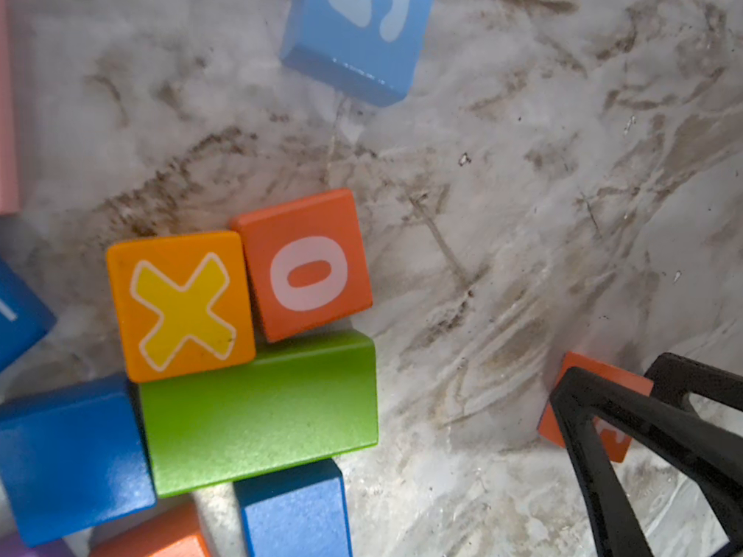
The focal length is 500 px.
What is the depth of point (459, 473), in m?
0.171
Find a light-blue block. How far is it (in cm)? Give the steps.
Pixel: (65, 436)
Edge pixels: (51, 391), (95, 526)
Size in the image = √((95 - 51)² + (526 - 391)²) = 142 px
Physical size ≈ 3.1 cm
Distance from the camera = focal length · physical size / size in the image = 500 · 3.1 / 142 = 10.9 cm
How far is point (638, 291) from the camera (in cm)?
18.1
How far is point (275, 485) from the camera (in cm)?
13.5
